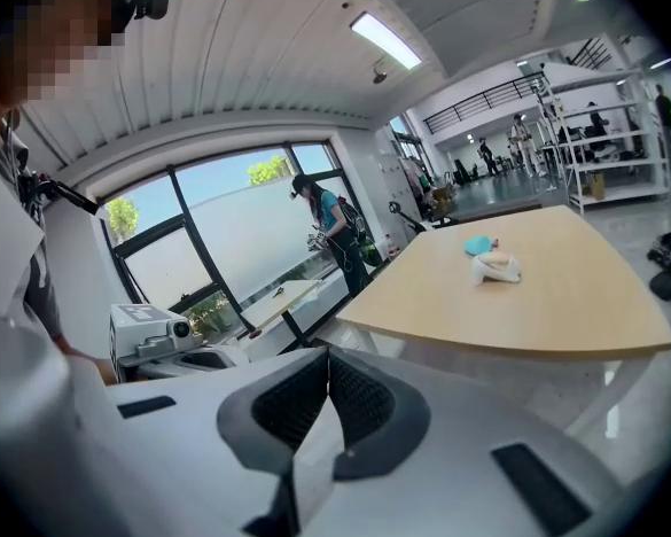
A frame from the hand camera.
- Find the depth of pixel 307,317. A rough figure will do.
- Approximately 7 ft.
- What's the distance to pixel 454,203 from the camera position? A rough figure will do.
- It's 12 ft away.
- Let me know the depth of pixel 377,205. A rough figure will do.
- Pixel 377,205 sits about 9 ft away.
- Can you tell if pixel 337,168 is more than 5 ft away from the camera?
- Yes
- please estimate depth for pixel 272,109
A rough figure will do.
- About 6 ft.
